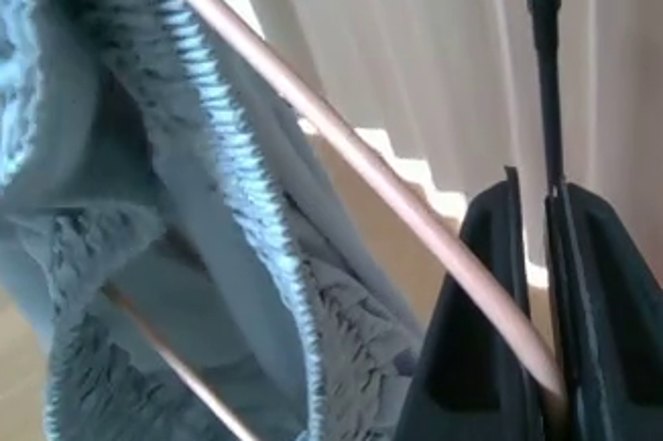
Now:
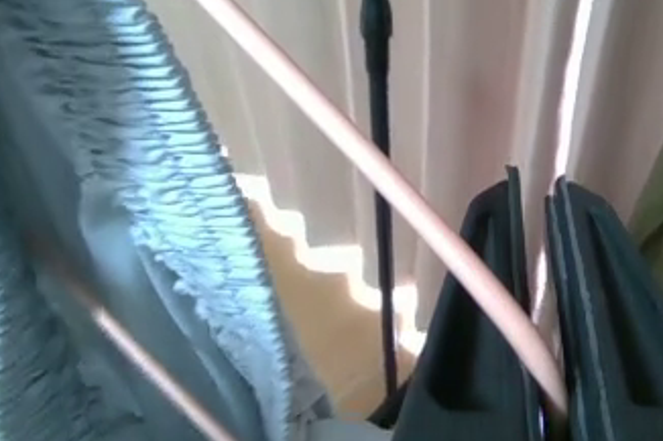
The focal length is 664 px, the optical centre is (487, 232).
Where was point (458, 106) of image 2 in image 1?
[630, 77]
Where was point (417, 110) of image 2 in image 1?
[585, 85]
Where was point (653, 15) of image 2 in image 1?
out of view
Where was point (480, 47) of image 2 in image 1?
[655, 11]
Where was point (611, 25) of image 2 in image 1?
out of view
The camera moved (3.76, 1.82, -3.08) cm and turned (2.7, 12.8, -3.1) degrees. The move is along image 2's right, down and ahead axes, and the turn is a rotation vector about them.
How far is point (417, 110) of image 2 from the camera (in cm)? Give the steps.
Same point in image 1: (585, 85)
Lens distortion: small
Without the rotation = (585, 85) rotated by (-2.7, -12.8, 3.1) degrees = (443, 120)
Disparity in x = 443 - 417 = 26 px
Pixels from centre = 443 - 487 = -44 px
Depth = (focal length * move right - pixels from centre * move ahead) / disparity = (664 * 3.76 - (-44) * (-3.08)) / 26 = (2496.64 - 135.52) / 26 = 2361.12 / 26 = 90.8 cm
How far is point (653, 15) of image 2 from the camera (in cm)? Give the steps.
Same point in image 1: out of view, so can't triangulate
Depth by eye ≈ 63.6 cm
